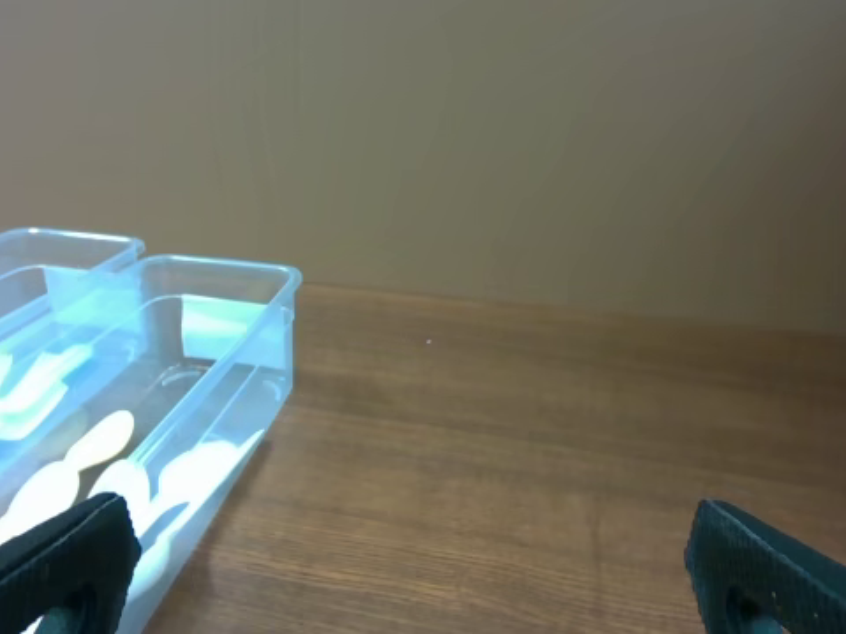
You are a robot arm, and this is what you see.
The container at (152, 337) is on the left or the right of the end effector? Left
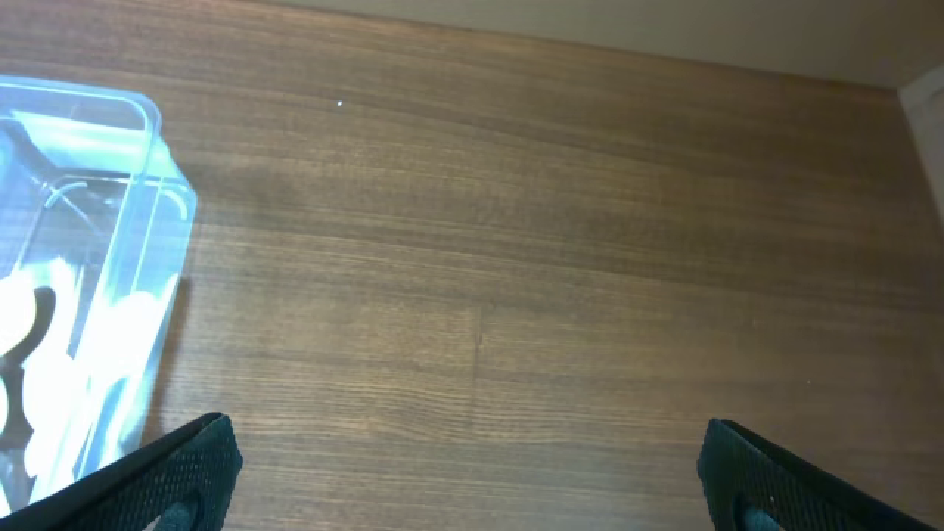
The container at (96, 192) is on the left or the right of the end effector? Left
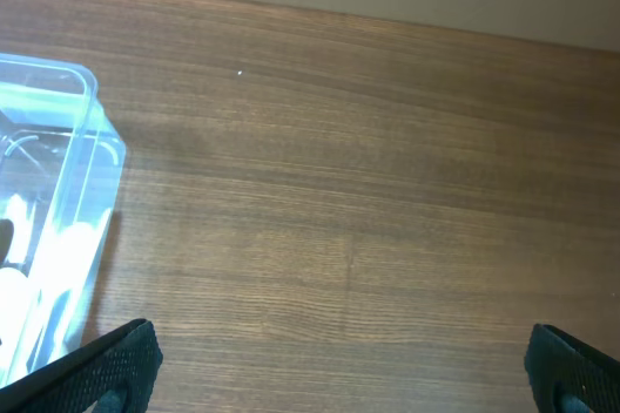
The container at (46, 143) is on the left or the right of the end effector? Left
